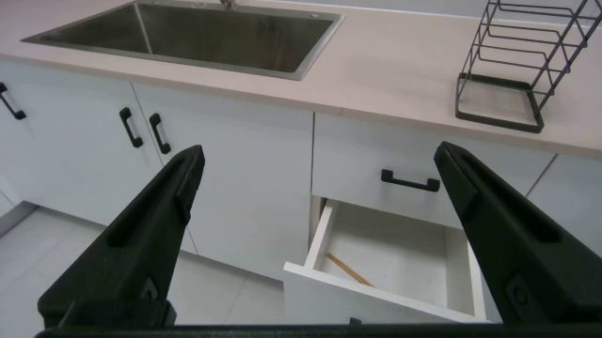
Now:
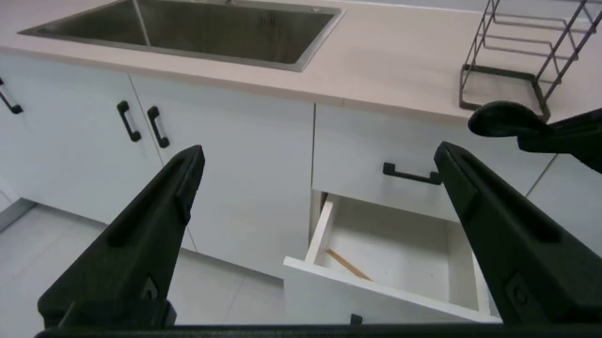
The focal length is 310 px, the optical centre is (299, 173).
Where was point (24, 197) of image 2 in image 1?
[27, 200]
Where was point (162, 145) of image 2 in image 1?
[163, 151]
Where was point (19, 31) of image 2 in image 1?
[22, 38]
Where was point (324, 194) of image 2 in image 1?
[323, 200]
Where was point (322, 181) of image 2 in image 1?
[321, 187]
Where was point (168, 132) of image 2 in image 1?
[170, 139]
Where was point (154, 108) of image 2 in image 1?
[156, 115]
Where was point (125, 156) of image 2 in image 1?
[127, 161]
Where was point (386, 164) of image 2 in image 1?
[384, 171]
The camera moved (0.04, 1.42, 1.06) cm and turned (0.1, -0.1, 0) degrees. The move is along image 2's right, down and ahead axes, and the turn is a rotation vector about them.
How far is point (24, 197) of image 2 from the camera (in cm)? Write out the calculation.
Match in image 1: (27, 200)
Lens distortion: small
With the camera's turn undone = (27, 200) rotated by (-0.1, 0.1, 0) degrees = (28, 201)
Disparity in x = 28 - 24 = 4 px, too small to triangulate
Estimated depth ≈ 115.6 cm
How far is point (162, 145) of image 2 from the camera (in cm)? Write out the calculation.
Match in image 1: (163, 151)
Lens distortion: small
With the camera's turn undone = (163, 151) rotated by (-0.1, 0.1, 0) degrees = (164, 152)
Disparity in y = 152 - 145 = 7 px, too small to triangulate
Estimated depth ≈ 69.0 cm
